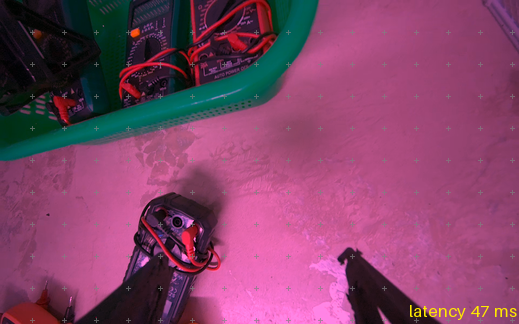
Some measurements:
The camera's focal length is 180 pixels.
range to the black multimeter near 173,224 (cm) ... 17.5
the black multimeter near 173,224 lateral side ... left
